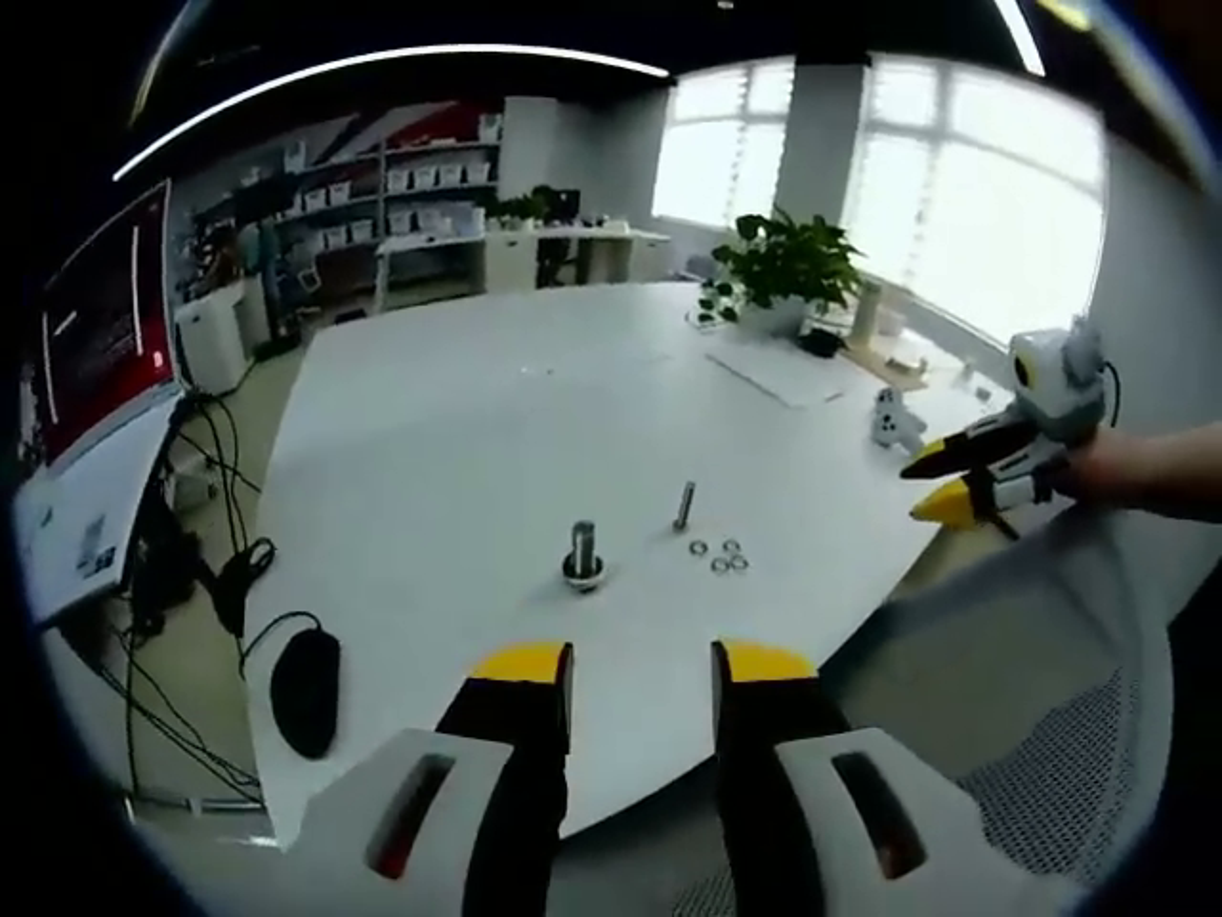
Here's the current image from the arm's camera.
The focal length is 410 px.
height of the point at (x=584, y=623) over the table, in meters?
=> 0.000 m.
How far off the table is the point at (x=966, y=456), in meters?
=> 0.184 m.
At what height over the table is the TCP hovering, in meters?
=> 0.181 m.
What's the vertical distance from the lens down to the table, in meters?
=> 0.296 m.
